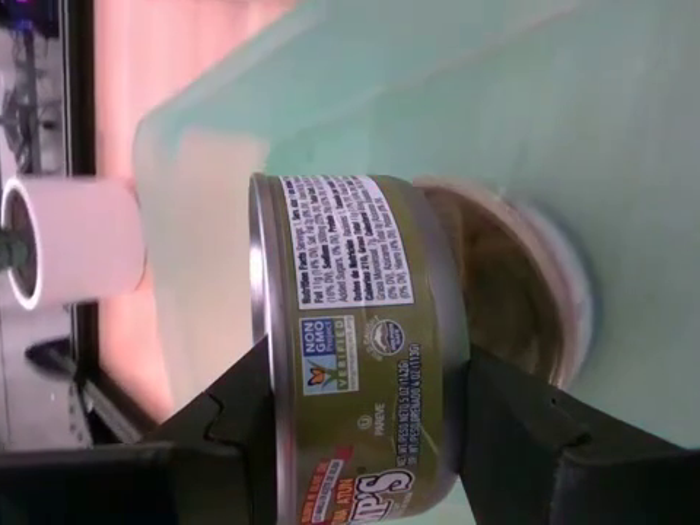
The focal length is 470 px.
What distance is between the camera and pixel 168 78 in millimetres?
313

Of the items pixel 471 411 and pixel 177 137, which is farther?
pixel 177 137

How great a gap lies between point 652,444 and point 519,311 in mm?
75

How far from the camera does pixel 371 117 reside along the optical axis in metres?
0.204

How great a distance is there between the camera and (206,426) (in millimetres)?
63

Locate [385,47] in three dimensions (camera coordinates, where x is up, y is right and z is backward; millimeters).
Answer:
(88, 14, -194)

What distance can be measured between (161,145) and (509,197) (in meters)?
0.260

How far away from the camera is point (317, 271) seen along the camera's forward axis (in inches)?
3.31

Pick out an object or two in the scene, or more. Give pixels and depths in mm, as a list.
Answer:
- green-labelled tin can (349, 292): 84 mm

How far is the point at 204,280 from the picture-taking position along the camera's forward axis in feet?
1.048

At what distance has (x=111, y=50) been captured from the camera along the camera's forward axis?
0.364m

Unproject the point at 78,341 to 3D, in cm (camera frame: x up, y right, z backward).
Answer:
(-8.3, -28.4, -47.4)

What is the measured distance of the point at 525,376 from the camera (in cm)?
8.3

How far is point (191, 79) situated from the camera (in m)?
0.294

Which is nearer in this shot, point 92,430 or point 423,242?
point 423,242

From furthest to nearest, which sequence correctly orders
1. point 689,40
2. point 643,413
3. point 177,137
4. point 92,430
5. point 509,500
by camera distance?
point 92,430 > point 177,137 > point 643,413 > point 689,40 > point 509,500

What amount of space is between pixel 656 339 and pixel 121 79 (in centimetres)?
38.4
